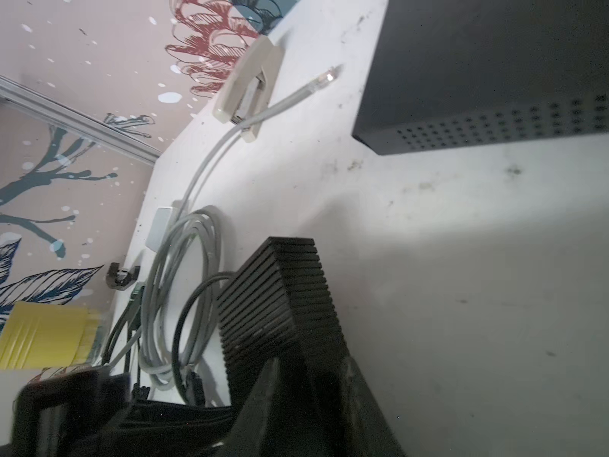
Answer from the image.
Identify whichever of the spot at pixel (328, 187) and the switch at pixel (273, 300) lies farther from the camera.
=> The spot at pixel (328, 187) is the farther one.
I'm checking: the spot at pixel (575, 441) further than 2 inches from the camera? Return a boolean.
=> true
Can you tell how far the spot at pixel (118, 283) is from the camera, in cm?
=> Estimated at 54.1 centimetres.
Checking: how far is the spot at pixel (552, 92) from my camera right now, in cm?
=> 7.7 centimetres or so.
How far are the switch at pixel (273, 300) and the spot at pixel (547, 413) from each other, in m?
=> Roughly 0.096 metres.
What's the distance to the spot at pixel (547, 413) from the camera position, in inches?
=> Depth: 3.1 inches.
